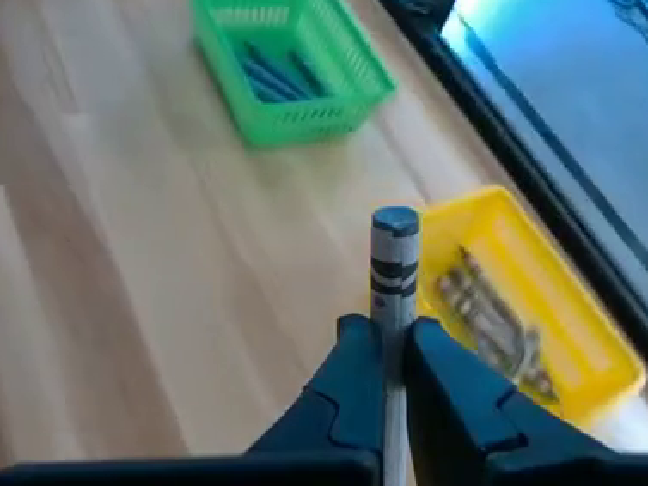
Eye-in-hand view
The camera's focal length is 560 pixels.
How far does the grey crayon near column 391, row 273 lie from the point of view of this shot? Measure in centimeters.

9.7 cm

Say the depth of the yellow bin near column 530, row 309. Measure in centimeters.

37.0 cm

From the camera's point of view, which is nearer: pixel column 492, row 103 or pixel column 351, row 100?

pixel column 351, row 100

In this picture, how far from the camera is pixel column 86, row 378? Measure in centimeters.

28.8 cm

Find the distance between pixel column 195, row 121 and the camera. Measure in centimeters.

40.4 cm

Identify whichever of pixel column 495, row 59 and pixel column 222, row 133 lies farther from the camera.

pixel column 495, row 59

